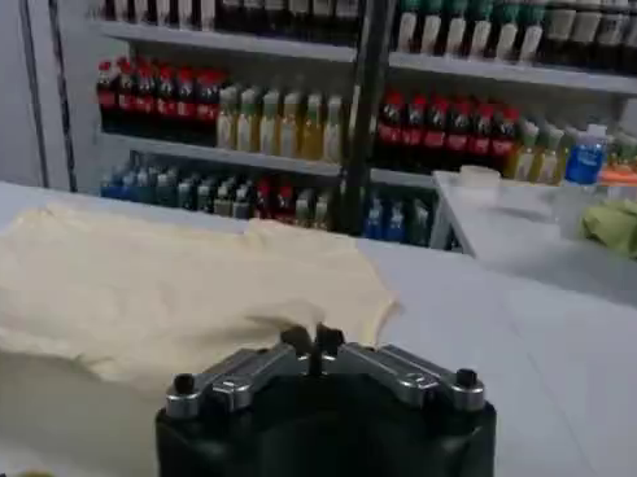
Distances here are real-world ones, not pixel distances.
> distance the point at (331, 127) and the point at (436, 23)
The distance is about 0.43 m.
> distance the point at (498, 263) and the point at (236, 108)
The distance is about 1.04 m.
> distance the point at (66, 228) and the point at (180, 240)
The distance is about 0.17 m.
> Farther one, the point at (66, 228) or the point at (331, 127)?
The farther one is the point at (331, 127).
